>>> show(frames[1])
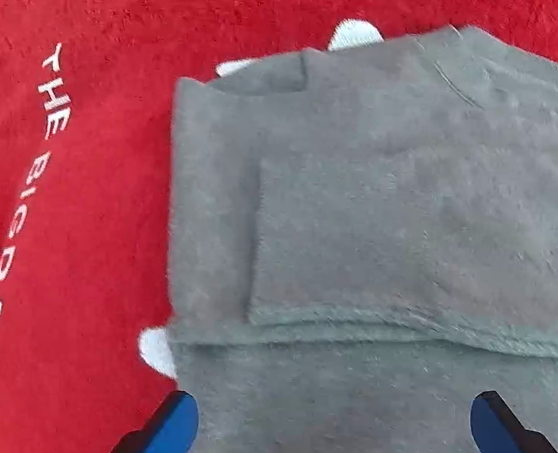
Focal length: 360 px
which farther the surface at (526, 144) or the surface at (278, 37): The surface at (278, 37).
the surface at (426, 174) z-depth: 18 cm.
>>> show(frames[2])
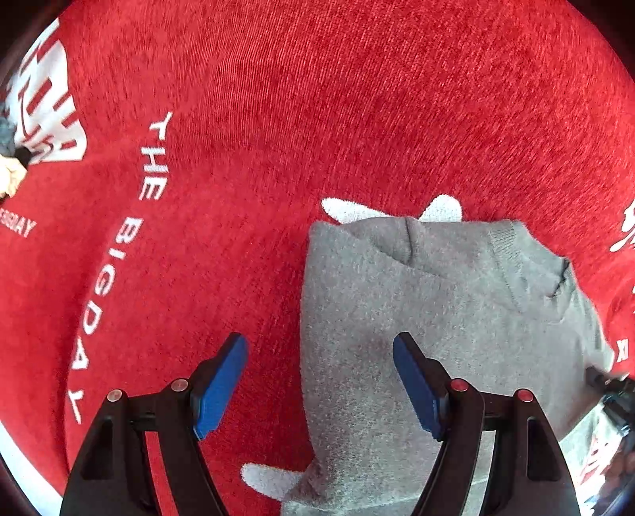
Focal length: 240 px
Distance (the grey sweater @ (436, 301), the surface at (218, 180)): 17 cm.
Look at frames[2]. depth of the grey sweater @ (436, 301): 13 cm.
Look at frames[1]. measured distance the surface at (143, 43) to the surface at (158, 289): 19 cm.
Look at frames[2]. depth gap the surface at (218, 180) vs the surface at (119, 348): 5 cm.
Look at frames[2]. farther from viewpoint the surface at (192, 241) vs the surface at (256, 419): The surface at (192, 241).
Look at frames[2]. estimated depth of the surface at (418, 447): 9 cm.
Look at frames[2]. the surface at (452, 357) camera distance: 12 cm.
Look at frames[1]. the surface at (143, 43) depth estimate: 24 cm.
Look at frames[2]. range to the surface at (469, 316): 13 cm.
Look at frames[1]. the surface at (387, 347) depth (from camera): 15 cm.
